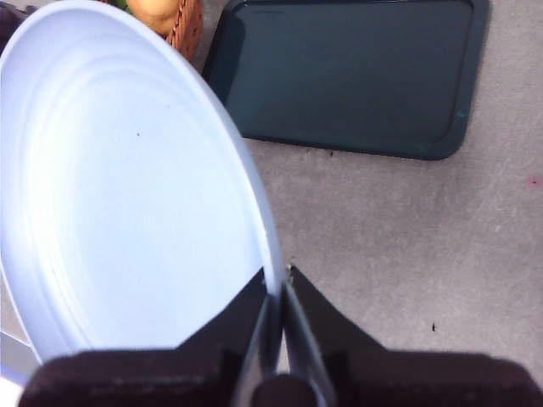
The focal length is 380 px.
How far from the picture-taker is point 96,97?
6.83 inches

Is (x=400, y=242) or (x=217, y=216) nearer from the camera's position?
(x=217, y=216)

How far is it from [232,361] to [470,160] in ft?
0.978

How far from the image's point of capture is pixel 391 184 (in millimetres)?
325

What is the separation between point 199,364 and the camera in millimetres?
56

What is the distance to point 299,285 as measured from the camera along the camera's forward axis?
4.41 inches

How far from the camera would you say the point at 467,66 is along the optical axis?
0.325m

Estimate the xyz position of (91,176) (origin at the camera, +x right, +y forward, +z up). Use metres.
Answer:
(-0.095, 0.195, 0.013)

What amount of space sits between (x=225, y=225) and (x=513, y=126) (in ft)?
0.882

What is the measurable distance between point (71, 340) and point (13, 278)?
1.91 inches

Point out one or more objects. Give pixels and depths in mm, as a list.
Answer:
- blue plate (128, 187): 183 mm

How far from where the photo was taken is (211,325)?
0.292ft

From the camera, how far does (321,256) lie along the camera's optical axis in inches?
12.94

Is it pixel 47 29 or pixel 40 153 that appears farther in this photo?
pixel 40 153

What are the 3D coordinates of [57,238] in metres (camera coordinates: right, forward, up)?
(-0.124, 0.215, -0.020)

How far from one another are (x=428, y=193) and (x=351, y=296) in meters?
0.105

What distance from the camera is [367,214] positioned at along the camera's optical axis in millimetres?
325

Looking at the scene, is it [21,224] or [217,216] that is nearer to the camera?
[217,216]
